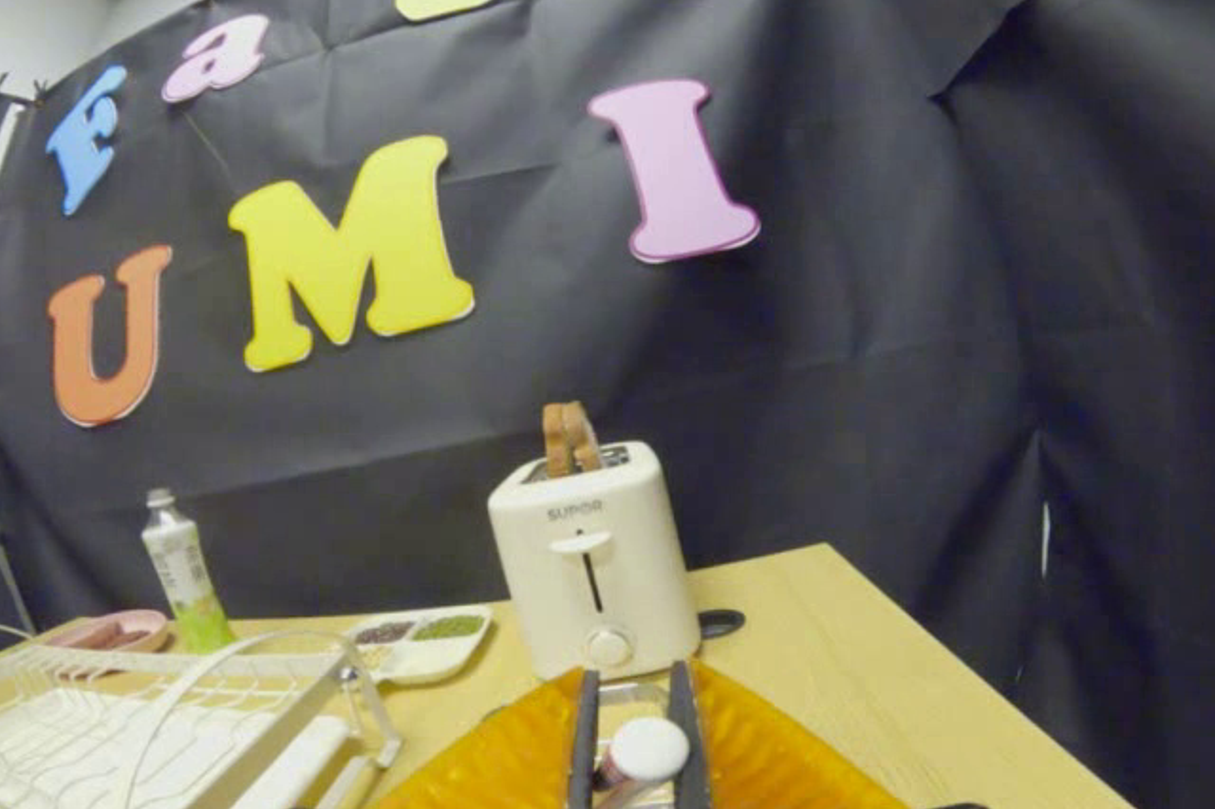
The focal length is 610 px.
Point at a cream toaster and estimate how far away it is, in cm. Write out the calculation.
Location: (585, 525)
Edge pixels: (507, 586), (679, 546)
Apparent size = √((679 - 507)² + (586 - 546)²) = 177 px
Physical size ≈ 11.3 cm
Depth = focal length · physical size / apparent size = 610 · 11.3 / 177 = 38.9 cm
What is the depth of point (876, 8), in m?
0.656
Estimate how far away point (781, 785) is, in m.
0.086
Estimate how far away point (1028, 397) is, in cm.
69.8
